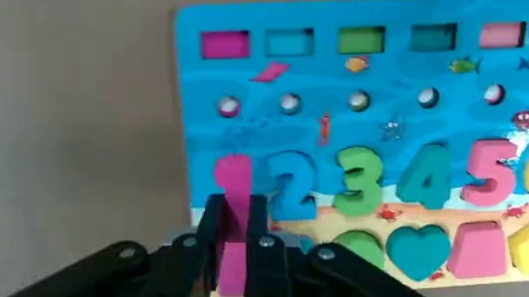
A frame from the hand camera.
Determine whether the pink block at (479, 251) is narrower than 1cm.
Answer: no
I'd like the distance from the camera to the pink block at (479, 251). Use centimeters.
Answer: The pink block at (479, 251) has a depth from the camera of 21.6cm.
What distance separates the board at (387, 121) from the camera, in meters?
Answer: Looking through the camera, the board at (387, 121) is about 0.199m away.
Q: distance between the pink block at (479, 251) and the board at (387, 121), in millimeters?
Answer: The 3D distance between the pink block at (479, 251) and the board at (387, 121) comes to 104mm.
